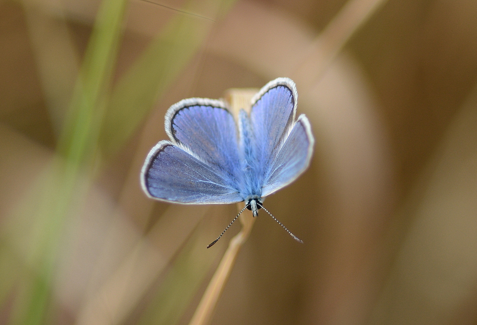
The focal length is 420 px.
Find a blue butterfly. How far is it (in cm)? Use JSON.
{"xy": [230, 150], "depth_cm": 6.6}
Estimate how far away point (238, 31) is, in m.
0.085
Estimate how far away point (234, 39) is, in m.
0.084
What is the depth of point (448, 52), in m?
0.083
